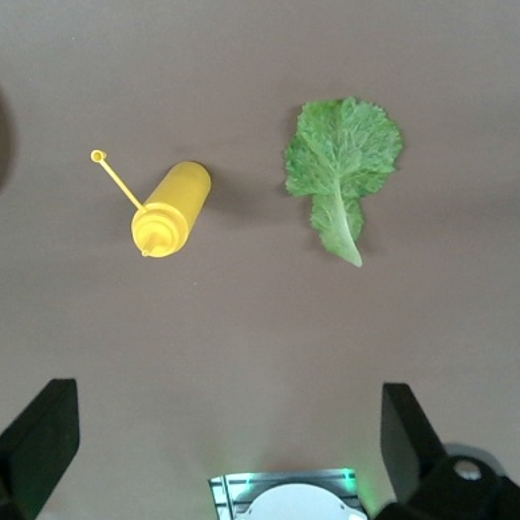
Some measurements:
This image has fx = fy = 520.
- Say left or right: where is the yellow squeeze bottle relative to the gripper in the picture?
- left
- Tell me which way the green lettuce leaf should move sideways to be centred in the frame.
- left
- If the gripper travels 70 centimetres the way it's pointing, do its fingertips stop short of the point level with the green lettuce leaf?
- no
